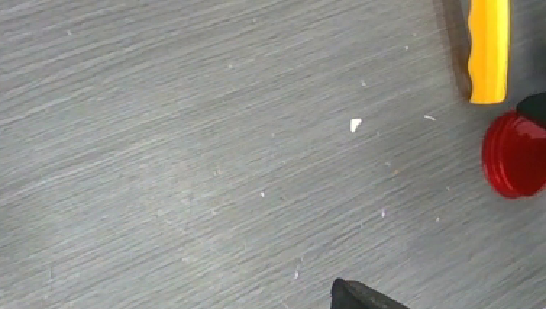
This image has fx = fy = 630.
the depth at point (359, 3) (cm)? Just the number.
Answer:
43.1
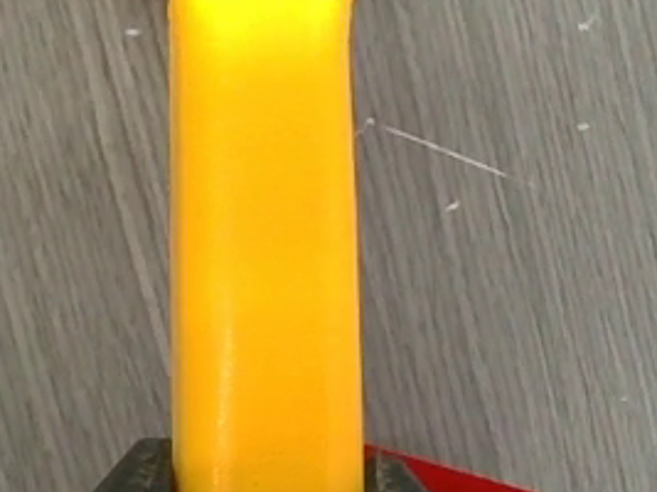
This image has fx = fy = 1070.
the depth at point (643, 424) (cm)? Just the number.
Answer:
23.1
